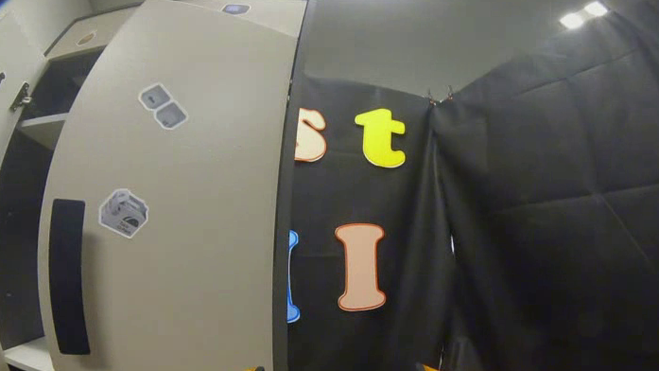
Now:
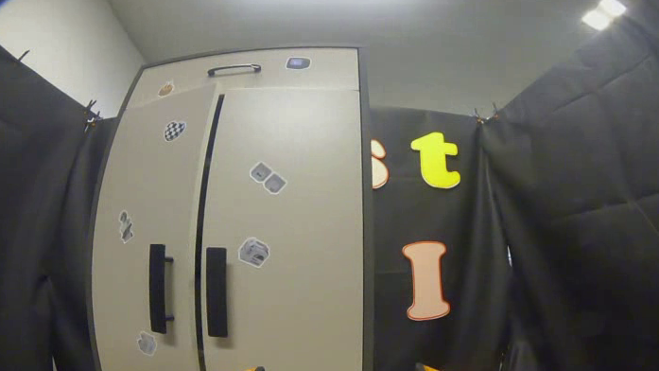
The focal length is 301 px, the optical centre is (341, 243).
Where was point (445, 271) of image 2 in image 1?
[382, 257]
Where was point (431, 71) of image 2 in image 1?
[387, 49]
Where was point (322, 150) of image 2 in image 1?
[240, 94]
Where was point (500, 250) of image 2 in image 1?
[443, 237]
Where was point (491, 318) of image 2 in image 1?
[430, 311]
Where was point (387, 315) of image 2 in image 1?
[310, 303]
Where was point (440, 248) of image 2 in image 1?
[377, 232]
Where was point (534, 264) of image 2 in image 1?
[481, 255]
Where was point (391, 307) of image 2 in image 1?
[318, 294]
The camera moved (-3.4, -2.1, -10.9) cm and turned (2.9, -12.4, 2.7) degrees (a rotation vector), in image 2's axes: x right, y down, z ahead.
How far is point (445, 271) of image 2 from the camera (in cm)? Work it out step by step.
In image 1: (382, 257)
Lens distortion: small
Without the rotation = (382, 257) rotated by (-2.9, 12.4, -2.7) degrees = (453, 270)
Shift in x = 453 - 445 = 8 px, too small to triangulate
Depth ~ 106.3 cm
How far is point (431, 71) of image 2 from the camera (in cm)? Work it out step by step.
In image 1: (387, 49)
Lens distortion: too large to triangulate
Depth ~ 119.5 cm
